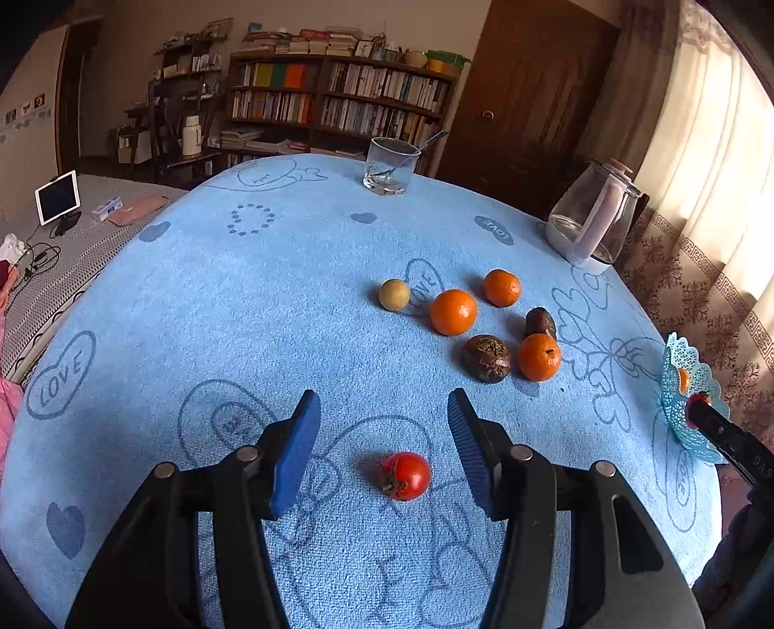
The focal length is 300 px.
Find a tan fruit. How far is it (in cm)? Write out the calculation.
Location: (394, 295)
Edges: (388, 311), (399, 279)
Apparent size = √((399 - 388)² + (311 - 279)²) = 34 px
Physical size ≈ 2.7 cm
Distance = focal length × physical size / apparent size = 300 × 2.7 / 34 = 23.8 cm
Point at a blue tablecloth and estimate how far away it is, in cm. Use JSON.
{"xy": [241, 300], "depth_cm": 20.5}
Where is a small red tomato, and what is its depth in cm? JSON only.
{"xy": [406, 476], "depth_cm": 12.9}
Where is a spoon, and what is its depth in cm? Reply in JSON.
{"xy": [391, 166], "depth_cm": 39.1}
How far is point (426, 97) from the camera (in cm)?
141.0
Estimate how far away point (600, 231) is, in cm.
34.0
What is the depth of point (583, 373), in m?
0.246
